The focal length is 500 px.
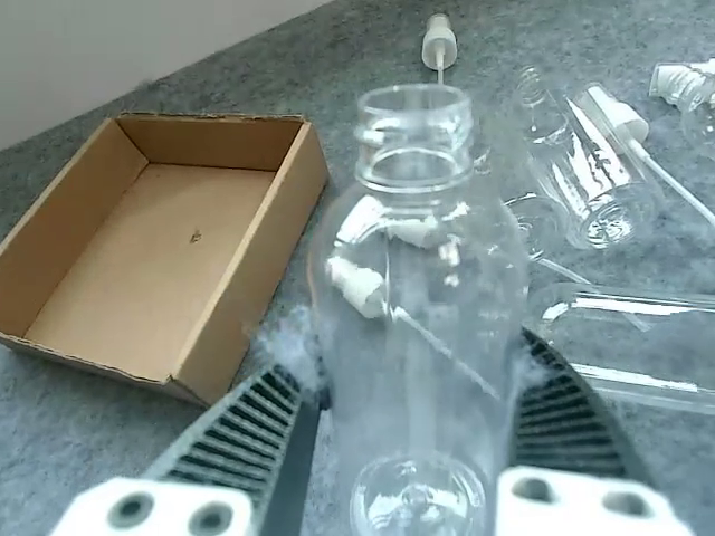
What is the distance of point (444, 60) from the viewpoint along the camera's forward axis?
33.1 cm

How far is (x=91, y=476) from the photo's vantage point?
23.1 cm

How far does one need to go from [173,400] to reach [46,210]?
14.2 cm

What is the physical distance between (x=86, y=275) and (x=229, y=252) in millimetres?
93

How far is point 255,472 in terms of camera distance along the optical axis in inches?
3.49

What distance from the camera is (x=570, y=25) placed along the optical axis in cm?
32.9

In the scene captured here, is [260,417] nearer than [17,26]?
Yes

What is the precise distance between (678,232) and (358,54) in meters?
0.25

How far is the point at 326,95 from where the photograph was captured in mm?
351

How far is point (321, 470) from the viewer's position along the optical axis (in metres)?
0.21

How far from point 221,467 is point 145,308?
0.21 meters

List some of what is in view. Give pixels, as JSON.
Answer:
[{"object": "clear bottle", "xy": [419, 257]}]

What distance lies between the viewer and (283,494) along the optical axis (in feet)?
0.30

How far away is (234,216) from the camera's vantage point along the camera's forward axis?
0.30 m

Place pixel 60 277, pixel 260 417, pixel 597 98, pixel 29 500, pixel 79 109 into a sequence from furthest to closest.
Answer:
pixel 79 109
pixel 60 277
pixel 597 98
pixel 29 500
pixel 260 417

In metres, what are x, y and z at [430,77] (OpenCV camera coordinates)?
(0.049, -0.125, 0.334)

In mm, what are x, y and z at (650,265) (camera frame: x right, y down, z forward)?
(129, -1, 221)

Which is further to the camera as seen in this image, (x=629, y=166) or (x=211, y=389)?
(x=629, y=166)
